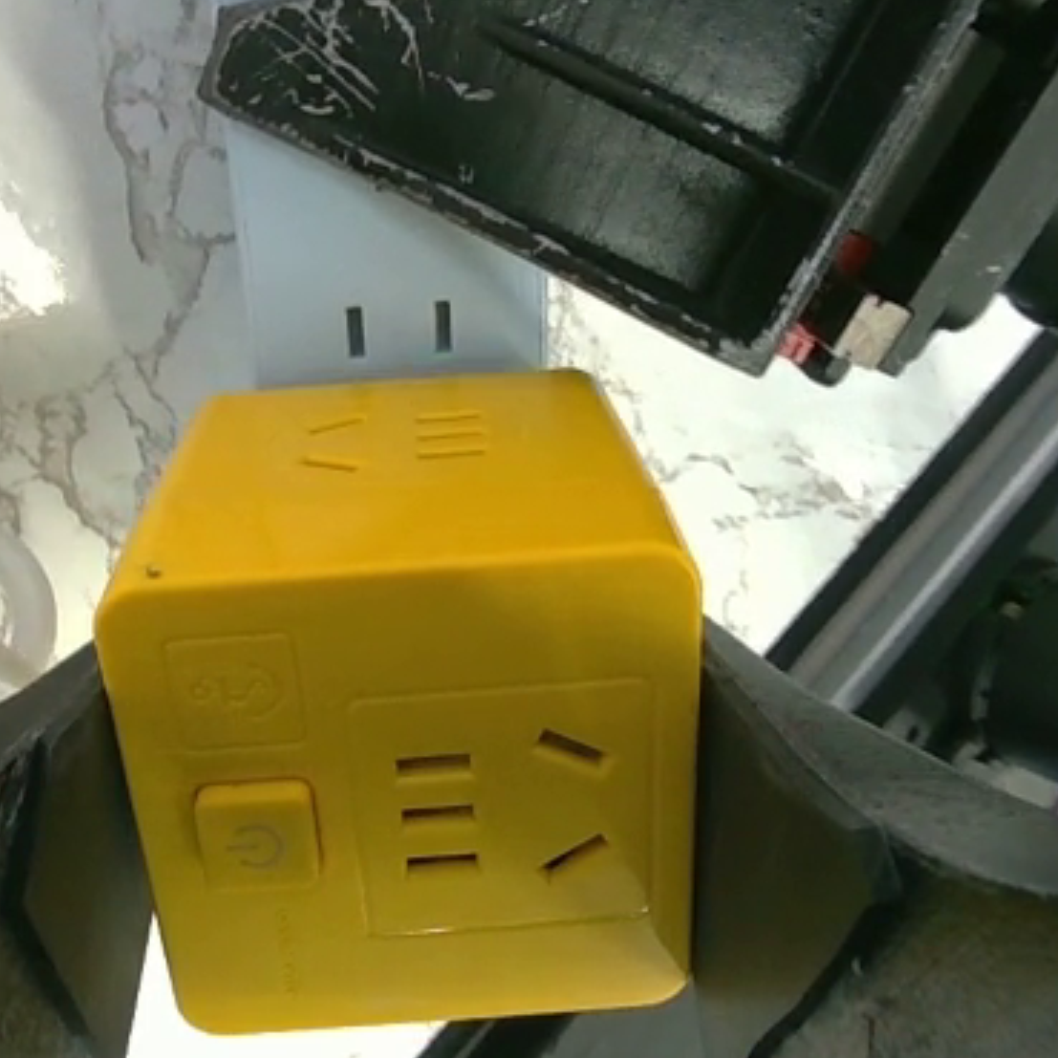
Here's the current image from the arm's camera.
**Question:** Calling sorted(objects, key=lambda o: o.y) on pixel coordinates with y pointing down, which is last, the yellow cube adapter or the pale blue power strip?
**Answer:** the yellow cube adapter

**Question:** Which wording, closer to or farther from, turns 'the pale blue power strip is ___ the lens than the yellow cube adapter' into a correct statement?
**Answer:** farther from

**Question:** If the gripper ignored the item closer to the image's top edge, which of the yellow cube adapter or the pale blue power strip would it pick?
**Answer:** the yellow cube adapter

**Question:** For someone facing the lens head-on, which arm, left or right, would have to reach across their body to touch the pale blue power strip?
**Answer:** left

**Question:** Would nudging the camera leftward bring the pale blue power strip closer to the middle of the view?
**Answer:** yes

